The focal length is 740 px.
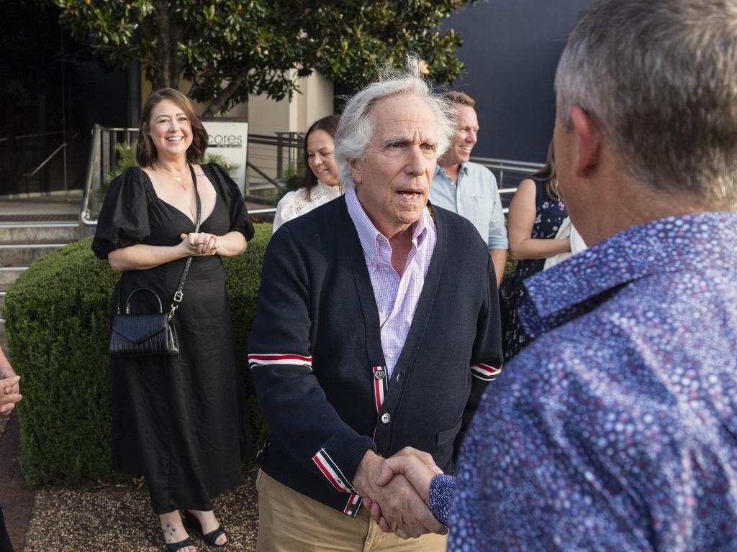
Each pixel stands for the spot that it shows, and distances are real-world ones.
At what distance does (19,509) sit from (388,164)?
3.45 m

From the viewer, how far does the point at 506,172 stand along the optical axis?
1517cm

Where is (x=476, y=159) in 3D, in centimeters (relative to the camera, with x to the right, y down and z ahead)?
(170, -183, 1169)

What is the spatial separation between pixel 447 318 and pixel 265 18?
29.9 feet

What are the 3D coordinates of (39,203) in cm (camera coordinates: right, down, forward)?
(-566, -126, 1280)

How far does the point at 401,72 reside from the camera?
8.70ft

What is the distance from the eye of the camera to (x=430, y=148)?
96.3 inches

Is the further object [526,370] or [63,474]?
[63,474]

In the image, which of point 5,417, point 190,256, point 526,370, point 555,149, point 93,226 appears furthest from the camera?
point 93,226

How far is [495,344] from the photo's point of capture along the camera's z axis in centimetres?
247

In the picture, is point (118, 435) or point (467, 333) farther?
point (118, 435)

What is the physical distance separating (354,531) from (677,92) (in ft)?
5.57

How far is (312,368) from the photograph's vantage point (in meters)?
2.24

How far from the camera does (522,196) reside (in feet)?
13.6

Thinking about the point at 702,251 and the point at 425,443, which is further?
the point at 425,443

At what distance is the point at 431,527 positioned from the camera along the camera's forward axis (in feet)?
5.63

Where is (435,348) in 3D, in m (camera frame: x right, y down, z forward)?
(0.20, 0.22, 2.24)

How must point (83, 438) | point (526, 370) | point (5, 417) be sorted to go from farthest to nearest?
1. point (5, 417)
2. point (83, 438)
3. point (526, 370)

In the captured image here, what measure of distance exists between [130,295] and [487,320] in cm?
217

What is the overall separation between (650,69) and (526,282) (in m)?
0.34

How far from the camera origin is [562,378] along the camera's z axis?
94 cm

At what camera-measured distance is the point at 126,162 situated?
9773 mm

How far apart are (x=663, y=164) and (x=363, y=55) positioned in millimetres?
10324
